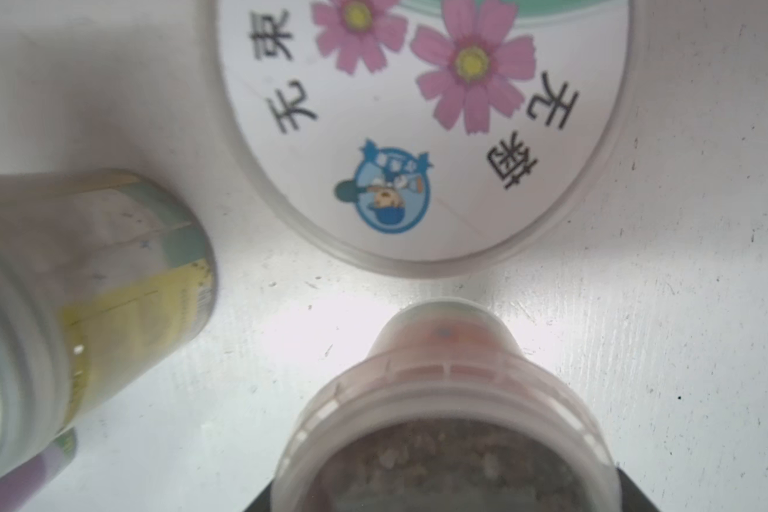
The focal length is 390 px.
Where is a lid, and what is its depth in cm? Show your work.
Pixel: (422, 27)
Edges: (223, 83), (620, 83)
Span in the image = 620 - 223 = 397 px
Physical span ~ 7.3 cm
Depth = focal length * physical span / span in the image = 390 * 7.3 / 397 = 7.2 cm
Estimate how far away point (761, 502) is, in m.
0.192
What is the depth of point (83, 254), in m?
0.121
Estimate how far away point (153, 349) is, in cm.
14.4
